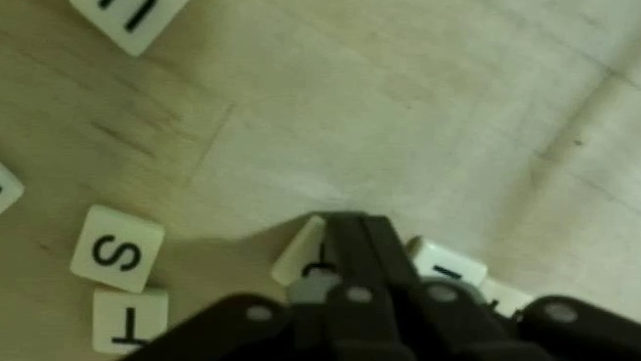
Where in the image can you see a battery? I don't see a battery.
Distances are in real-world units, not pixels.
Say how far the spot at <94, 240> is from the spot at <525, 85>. Around 10.4 centimeters.
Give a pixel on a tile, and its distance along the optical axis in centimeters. <301, 256>, 17.7 centimeters
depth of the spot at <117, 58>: Maybe 15.1 centimeters.
